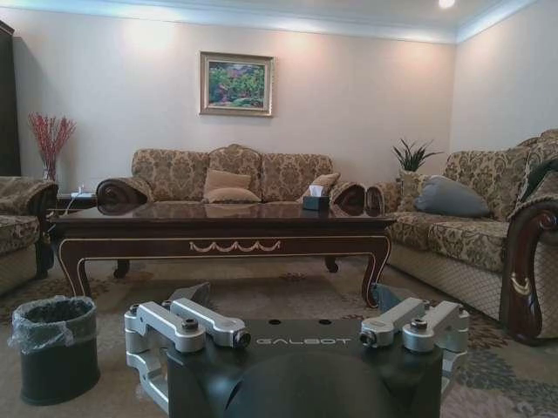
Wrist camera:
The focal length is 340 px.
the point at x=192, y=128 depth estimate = 374 centimeters
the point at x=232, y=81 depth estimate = 374 centimeters
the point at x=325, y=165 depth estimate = 367 centimeters
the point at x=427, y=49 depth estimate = 405 centimeters
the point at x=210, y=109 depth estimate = 374 centimeters
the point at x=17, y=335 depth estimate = 105 centimeters
